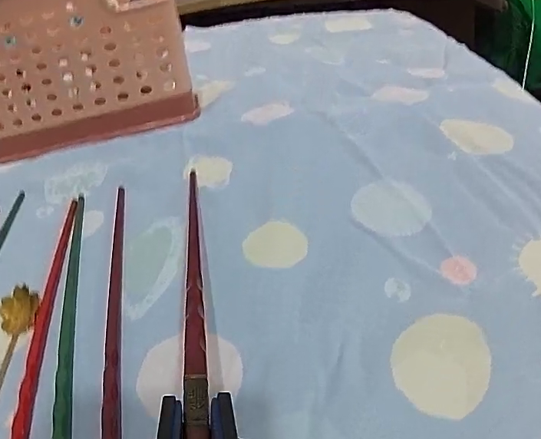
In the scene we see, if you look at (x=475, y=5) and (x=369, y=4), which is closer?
(x=369, y=4)

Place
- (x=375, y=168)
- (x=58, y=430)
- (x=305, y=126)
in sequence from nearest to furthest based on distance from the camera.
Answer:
(x=58, y=430)
(x=375, y=168)
(x=305, y=126)

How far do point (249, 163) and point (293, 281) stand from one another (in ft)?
0.364

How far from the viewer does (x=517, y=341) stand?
0.184 meters

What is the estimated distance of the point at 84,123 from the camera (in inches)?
14.39

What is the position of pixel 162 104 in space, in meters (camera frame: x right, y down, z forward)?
(-0.085, -0.095, 0.373)

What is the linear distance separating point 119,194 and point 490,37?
908 mm

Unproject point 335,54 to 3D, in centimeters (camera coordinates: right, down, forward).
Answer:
(7.1, -17.3, 47.5)

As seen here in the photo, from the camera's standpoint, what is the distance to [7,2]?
29.3cm

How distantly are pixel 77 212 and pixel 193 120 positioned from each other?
4.98 inches

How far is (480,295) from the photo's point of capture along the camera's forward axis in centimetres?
20.6

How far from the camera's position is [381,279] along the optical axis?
0.220 metres

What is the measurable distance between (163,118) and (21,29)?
5.43 inches

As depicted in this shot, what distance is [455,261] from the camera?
22.5 cm

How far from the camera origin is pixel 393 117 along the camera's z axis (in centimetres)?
34.4

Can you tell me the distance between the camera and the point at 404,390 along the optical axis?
0.173 meters

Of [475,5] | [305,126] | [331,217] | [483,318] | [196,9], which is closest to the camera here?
[483,318]

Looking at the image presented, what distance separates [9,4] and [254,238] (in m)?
0.257

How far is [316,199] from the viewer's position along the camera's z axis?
274 millimetres

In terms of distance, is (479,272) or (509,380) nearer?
(509,380)

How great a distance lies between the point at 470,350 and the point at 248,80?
1.066 feet

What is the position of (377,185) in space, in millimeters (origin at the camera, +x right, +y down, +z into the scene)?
(64, -21, 279)

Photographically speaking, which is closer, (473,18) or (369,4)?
(369,4)
